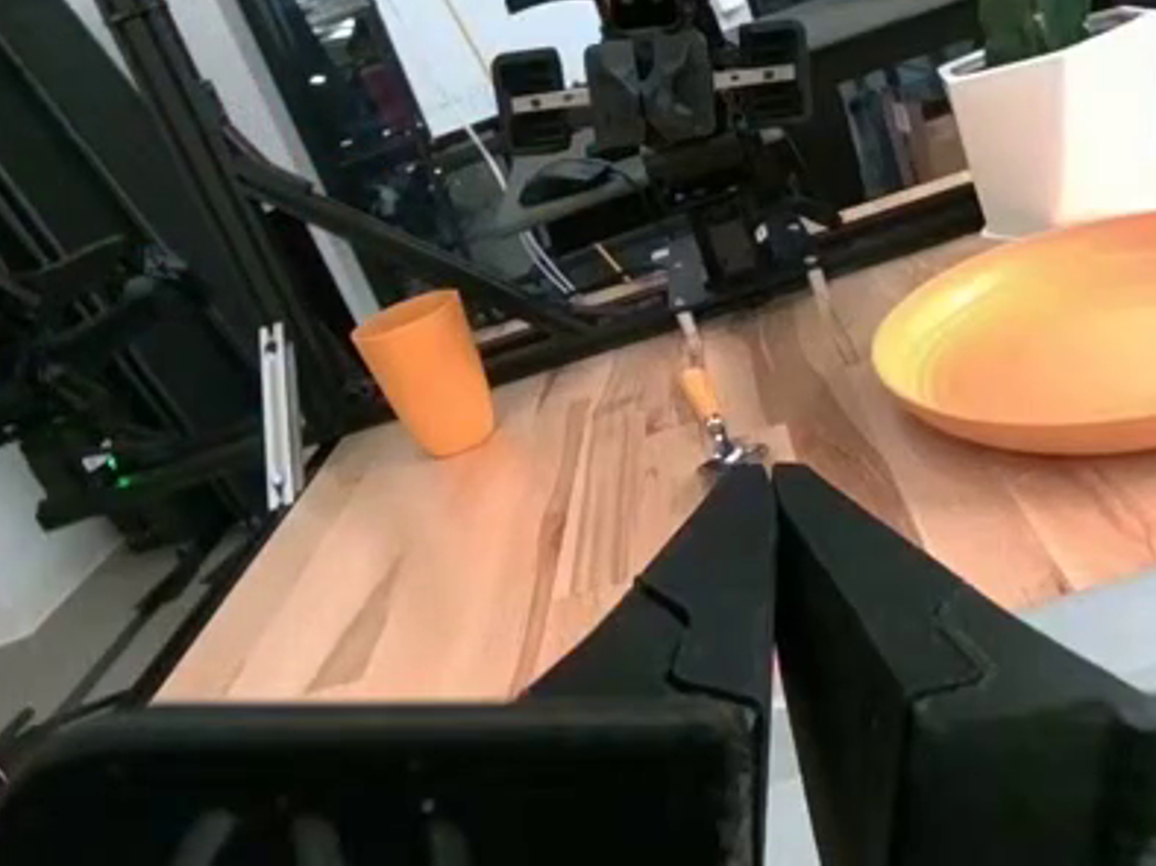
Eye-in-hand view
Q: What size is the orange cup located at (418,350) along its longest edge, in m? Digits only.
A: 0.117
Q: gripper aperture needed for the orange cup located at (418,350), in m? Digits only.
A: 0.069
Q: What's the depth to the plate located at (1133,333), in m? Digits only.
A: 0.512
